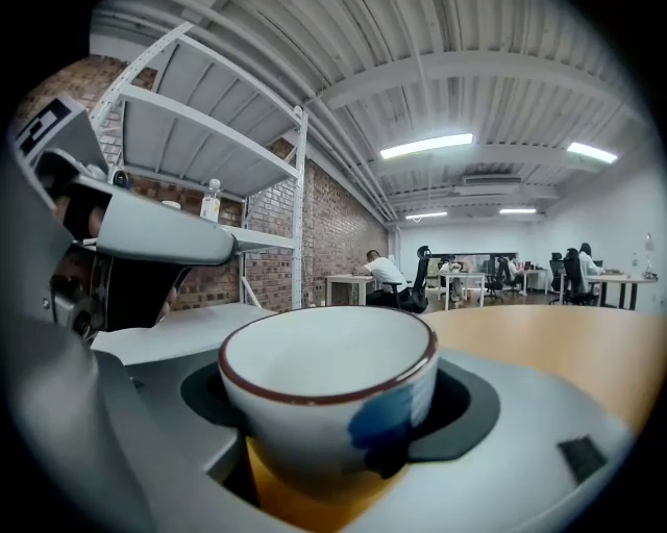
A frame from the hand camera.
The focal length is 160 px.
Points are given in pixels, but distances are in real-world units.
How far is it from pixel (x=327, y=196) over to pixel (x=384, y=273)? Roughly 1.34 metres.
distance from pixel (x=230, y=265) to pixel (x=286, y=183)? Roughly 1.01 metres.
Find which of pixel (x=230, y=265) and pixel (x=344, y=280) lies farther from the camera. Pixel (x=344, y=280).
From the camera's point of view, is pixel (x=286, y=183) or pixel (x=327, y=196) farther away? Pixel (x=327, y=196).
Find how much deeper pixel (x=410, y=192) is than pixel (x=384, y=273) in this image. Roughly 1.62 metres.
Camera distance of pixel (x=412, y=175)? Roughly 2.86 metres.
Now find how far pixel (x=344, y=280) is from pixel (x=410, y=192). Roughly 3.17 metres.
